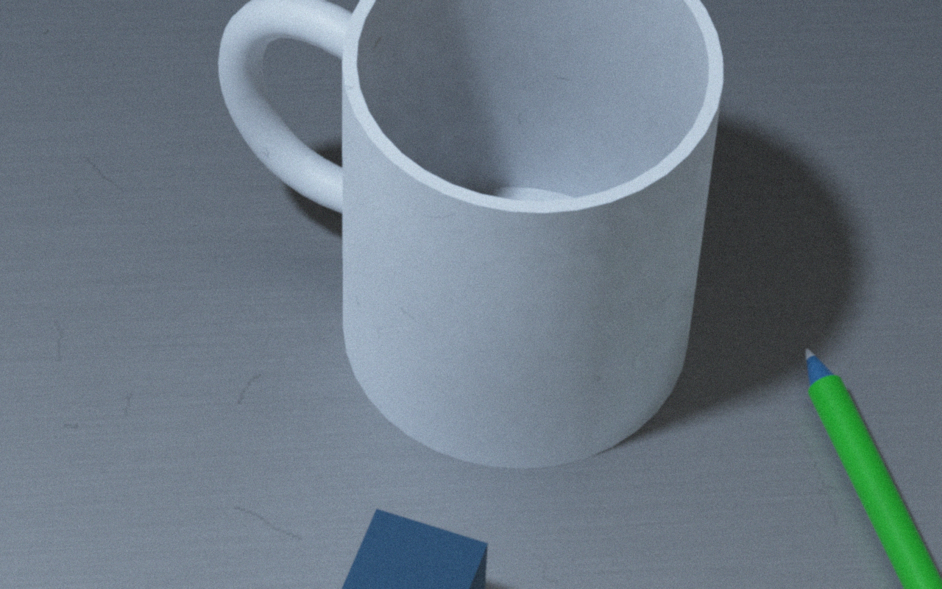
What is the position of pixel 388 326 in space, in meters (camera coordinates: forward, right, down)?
(0.763, -0.018, 0.007)

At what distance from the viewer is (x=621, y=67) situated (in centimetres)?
78.1

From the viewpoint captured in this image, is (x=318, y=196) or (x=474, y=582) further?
(x=318, y=196)

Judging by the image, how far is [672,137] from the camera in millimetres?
779

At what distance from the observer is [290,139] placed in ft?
2.619

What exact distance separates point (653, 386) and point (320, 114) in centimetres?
11.8

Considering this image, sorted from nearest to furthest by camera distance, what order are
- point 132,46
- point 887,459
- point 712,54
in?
point 712,54 → point 887,459 → point 132,46

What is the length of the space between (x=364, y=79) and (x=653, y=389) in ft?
0.323

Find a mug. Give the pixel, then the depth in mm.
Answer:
[491,277], 728 mm

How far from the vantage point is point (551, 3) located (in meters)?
0.773

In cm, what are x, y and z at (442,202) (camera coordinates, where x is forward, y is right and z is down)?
(71.4, -0.6, -1.9)

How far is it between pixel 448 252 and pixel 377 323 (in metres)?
0.047

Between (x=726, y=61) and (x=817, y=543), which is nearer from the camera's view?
(x=817, y=543)

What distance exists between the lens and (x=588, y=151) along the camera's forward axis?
0.810m

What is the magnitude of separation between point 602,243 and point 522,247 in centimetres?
1.7

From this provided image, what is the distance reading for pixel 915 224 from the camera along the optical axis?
829 mm

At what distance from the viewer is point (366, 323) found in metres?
0.774

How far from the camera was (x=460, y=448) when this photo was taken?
78.3 centimetres
